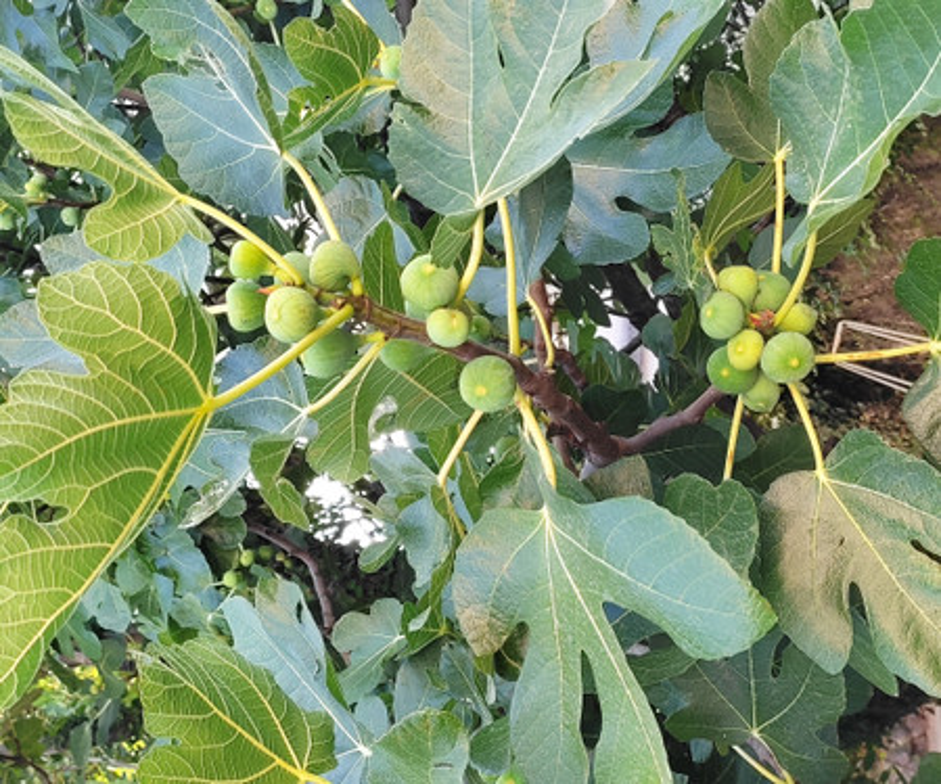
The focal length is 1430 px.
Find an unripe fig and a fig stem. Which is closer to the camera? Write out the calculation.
Unripe fig: pixel (291, 314), depth ~ 70.9 cm
Fig stem: pixel (511, 277), depth ~ 78.6 cm
Comparison: 70.9 < 78.6
Closer to the camera: unripe fig
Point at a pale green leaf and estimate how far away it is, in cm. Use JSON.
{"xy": [400, 398], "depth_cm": 87.1}
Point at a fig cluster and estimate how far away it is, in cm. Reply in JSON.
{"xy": [755, 335], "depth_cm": 76.8}
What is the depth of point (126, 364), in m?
0.689
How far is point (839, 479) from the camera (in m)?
0.785
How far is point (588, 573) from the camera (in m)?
0.752
